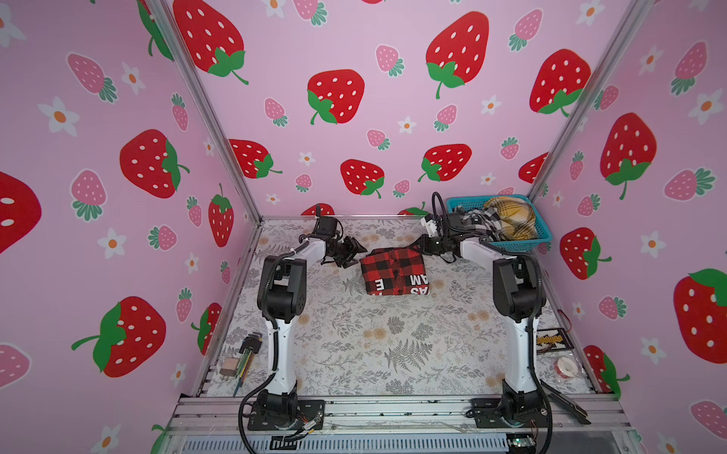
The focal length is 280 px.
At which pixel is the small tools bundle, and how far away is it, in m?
(251, 346), 0.853 m
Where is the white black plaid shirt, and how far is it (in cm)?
(486, 220), 109.9 cm
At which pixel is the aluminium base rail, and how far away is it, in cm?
(348, 417), 76.6 cm
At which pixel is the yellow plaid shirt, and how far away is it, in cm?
(518, 218), 108.6 cm
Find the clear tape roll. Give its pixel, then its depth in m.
(565, 367), 0.826 m
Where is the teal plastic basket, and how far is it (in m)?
(526, 245), 1.064 m
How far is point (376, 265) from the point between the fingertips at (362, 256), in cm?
8.2
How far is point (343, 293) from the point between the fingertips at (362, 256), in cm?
15.7
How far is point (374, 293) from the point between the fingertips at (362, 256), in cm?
17.2
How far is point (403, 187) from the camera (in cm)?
115.6
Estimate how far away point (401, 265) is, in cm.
98.9
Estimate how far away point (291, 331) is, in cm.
64.2
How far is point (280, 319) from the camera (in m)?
0.609
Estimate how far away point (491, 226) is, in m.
1.079
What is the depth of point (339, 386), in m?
0.805
